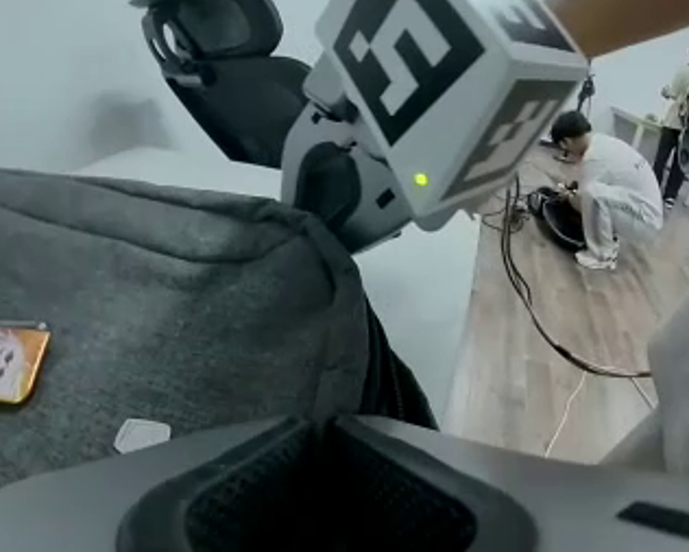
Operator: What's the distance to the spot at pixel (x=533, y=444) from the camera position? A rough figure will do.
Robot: ~89 cm.
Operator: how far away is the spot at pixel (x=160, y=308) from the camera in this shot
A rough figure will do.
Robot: ~15 cm.
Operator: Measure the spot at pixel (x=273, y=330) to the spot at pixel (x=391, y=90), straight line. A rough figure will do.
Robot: ~11 cm.
